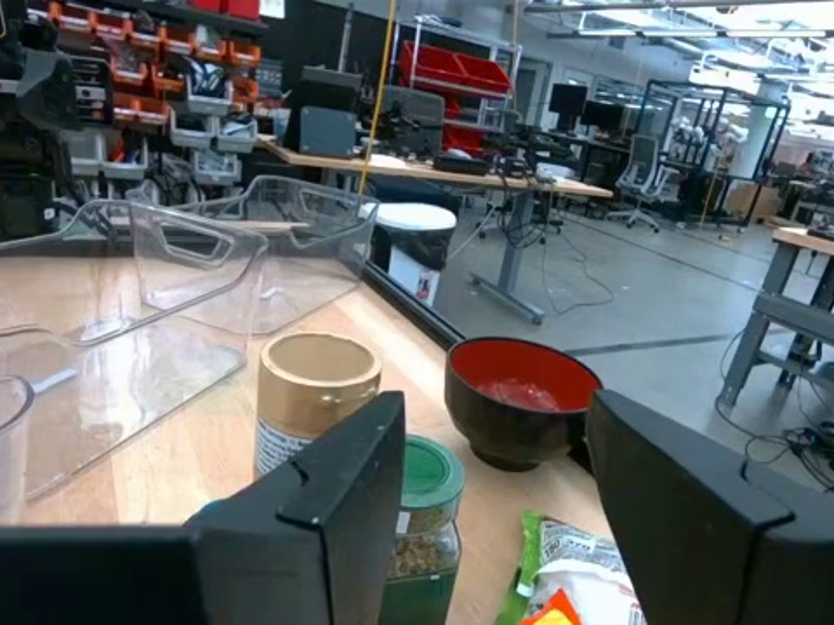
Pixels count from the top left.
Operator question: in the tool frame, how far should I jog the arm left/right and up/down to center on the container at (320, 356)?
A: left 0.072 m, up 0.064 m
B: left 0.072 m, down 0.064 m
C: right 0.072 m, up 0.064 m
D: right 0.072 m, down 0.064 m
B: left 0.072 m, down 0.064 m

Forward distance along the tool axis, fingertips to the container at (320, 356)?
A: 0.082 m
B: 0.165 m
B: 0.165 m

